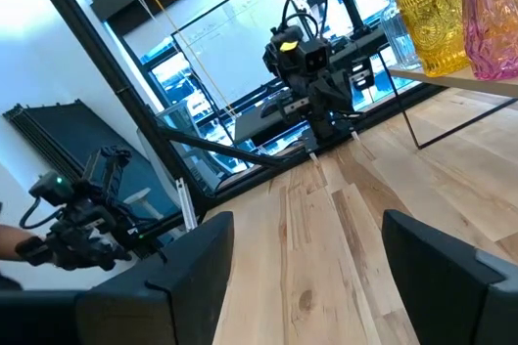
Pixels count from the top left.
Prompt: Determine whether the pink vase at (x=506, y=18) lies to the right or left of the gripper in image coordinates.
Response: right

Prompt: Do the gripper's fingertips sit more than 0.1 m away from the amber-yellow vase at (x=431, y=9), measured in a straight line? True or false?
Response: true

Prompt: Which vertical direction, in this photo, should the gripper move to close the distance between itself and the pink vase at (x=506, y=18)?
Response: up

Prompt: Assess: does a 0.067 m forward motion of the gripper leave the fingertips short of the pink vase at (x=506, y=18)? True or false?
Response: true

